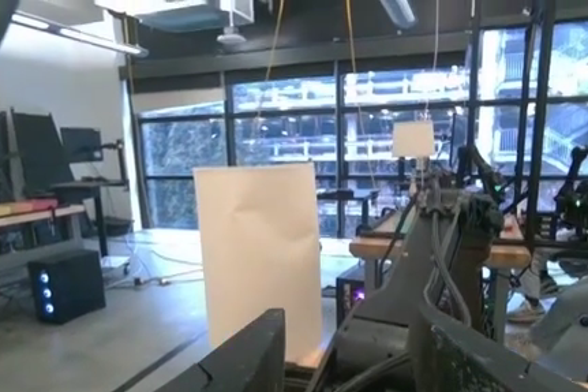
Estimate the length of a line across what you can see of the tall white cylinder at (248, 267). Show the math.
Physical size ≈ 14.8 cm
Opposite edges: (204, 271), (320, 263)
Size in pixels = √((320 - 204)² + (271 - 263)²) = 116 px
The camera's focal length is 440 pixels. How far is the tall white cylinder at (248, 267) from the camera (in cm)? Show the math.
Depth = focal length × physical size / size in pixels = 440 × 14.8 / 116 = 56.1 cm
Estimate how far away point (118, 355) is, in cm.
292.2
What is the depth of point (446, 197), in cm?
42.9
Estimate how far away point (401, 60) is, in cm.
456.4
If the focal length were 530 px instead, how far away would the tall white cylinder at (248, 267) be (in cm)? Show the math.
Depth = focal length × physical size / size in pixels = 530 × 14.8 / 116 = 67.6 cm
